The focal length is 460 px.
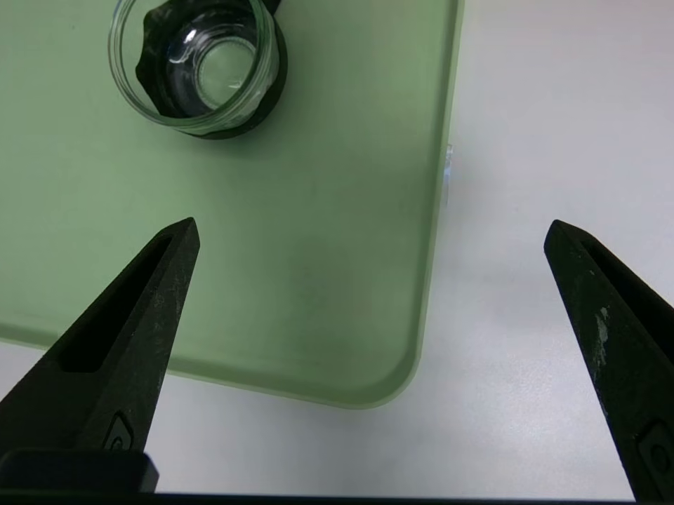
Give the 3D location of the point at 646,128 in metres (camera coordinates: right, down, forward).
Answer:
(0.146, -0.059, 0.215)

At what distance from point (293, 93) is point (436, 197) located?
94 millimetres

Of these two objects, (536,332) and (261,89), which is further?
(536,332)

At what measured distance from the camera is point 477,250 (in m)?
0.23

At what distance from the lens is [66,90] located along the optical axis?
10.69 inches

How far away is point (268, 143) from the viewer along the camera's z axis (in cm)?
24.9

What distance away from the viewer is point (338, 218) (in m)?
0.24

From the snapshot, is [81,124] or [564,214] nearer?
[564,214]

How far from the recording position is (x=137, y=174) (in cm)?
26.5

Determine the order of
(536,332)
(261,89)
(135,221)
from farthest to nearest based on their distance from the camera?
1. (135,221)
2. (536,332)
3. (261,89)

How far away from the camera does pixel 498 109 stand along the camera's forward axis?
228 millimetres

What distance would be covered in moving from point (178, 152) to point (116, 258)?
0.244 ft

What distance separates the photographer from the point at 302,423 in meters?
0.26

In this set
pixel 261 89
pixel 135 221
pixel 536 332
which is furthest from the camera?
pixel 135 221

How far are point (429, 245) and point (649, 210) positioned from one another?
10.4cm

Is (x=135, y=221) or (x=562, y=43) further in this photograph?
(x=135, y=221)

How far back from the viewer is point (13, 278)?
0.940ft

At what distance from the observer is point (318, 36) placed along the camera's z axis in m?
0.24

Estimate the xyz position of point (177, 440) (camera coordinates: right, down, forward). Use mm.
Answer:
(-96, 114, 272)

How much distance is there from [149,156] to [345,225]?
0.12m

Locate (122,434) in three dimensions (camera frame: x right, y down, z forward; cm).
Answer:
(-3.5, 3.0, 7.4)

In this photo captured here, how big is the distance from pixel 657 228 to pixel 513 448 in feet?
0.42

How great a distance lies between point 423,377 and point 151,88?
0.20 metres
